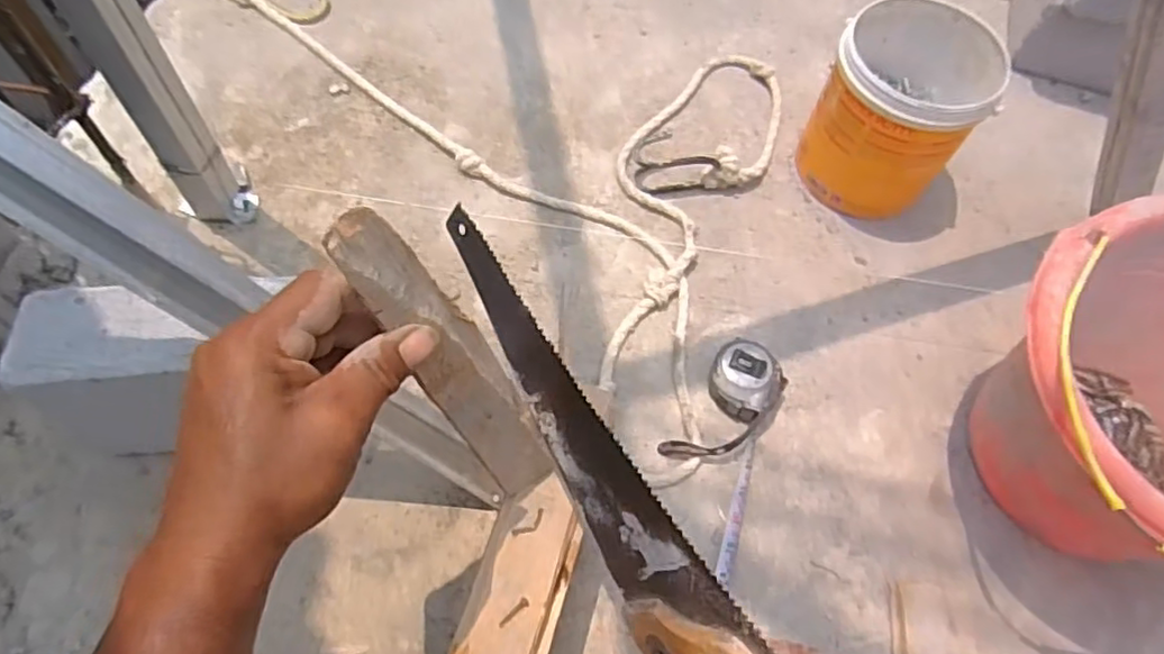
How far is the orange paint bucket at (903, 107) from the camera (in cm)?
73.5
